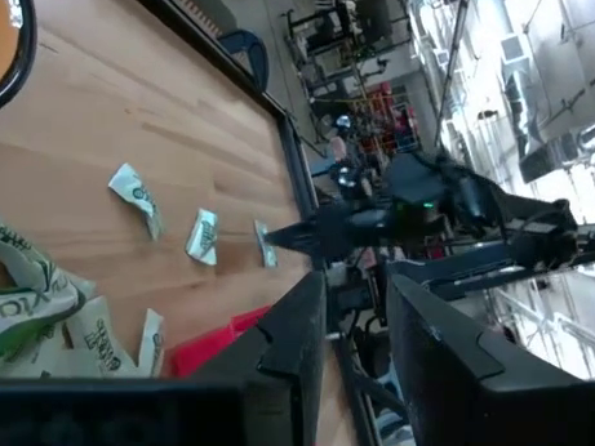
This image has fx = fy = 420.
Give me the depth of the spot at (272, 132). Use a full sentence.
The camera is separated from the spot at (272, 132) by 0.75 metres.
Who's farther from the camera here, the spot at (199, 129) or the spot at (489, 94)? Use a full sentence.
As for the spot at (199, 129) and the spot at (489, 94), the farther away is the spot at (489, 94).
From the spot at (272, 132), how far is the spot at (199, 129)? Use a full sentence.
The straight-line distance between the spot at (272, 132) and the spot at (199, 129) is 0.29 metres.
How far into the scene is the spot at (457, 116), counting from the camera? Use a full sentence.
From where the picture was taken, the spot at (457, 116) is about 4.11 metres away.
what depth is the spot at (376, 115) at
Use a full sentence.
From where the picture was taken, the spot at (376, 115) is about 4.10 metres away.
